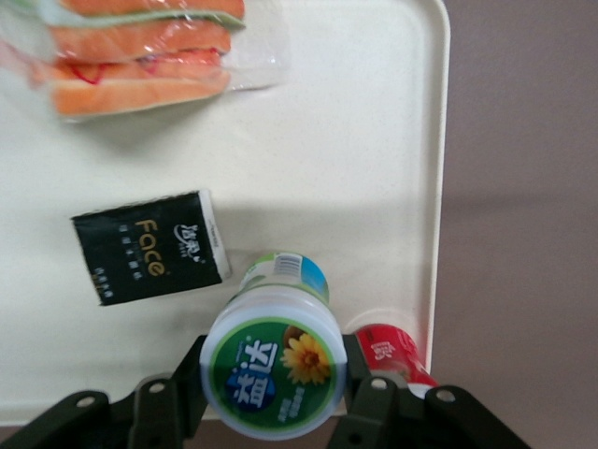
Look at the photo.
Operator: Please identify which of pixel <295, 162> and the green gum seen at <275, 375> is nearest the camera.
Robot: green gum seen at <275, 375>
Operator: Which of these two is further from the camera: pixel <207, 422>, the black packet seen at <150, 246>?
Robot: pixel <207, 422>
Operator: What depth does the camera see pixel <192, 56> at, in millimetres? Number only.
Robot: 167
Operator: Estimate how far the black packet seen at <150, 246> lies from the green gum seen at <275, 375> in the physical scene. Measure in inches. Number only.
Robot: 4.2
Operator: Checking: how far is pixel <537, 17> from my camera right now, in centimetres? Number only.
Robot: 20.4
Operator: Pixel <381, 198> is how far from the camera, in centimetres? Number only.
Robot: 22.2
